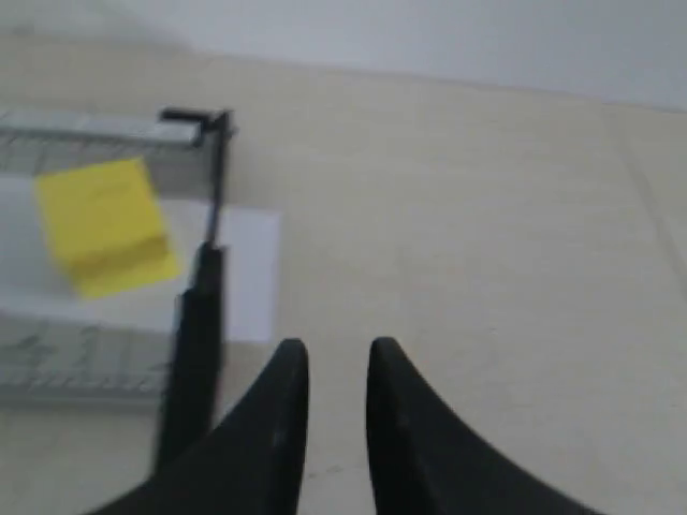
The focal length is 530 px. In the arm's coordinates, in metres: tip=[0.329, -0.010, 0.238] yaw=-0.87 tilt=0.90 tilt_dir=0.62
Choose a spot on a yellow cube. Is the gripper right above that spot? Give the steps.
Yellow cube: at (105, 235)
Where the gripper would land: (290, 489)
Offset right in the picture ≈ -0.115 m
Offset up in the picture ≈ 0.119 m
Picture right, in the arm's axes = (cos(yaw), sin(yaw)) = (cos(-0.87), sin(-0.87)) = (0.645, -0.764)
Picture up, in the arm's axes = (-sin(yaw), cos(yaw)) = (0.764, 0.645)
Move = offset right * picture right + offset up * picture up = -0.115 * (0.645, -0.764) + 0.119 * (0.764, 0.645) = (0.017, 0.165) m
Target = tip + move = (0.329, -0.010) + (0.017, 0.165) = (0.346, 0.155) m
Length of the move = sqrt(0.017^2 + 0.165^2) = 0.166 m
Lined up (within 0.02 m)? 0.166 >= 0.02, so no
